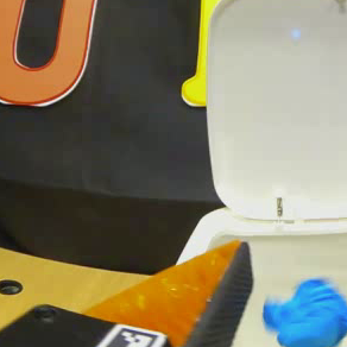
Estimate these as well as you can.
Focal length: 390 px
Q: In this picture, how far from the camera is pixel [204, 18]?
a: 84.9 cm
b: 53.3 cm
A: b: 53.3 cm
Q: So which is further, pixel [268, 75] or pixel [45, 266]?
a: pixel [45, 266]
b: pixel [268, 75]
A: a: pixel [45, 266]
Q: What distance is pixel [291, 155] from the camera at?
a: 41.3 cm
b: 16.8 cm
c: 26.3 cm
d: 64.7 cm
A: c: 26.3 cm
